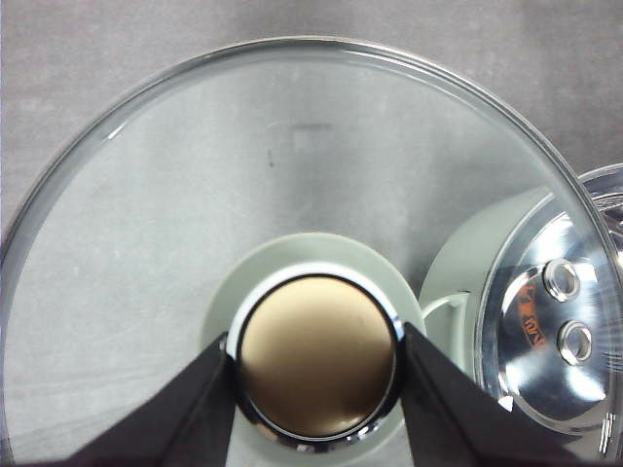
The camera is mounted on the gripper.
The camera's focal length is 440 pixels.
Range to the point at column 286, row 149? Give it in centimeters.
That's 41.0 cm.

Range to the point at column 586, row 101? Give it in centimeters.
That's 42.9 cm.

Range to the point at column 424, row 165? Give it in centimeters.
That's 41.5 cm.

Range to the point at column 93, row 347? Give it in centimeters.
That's 37.3 cm.

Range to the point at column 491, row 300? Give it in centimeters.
That's 25.7 cm.

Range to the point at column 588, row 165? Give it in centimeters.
That's 42.0 cm.

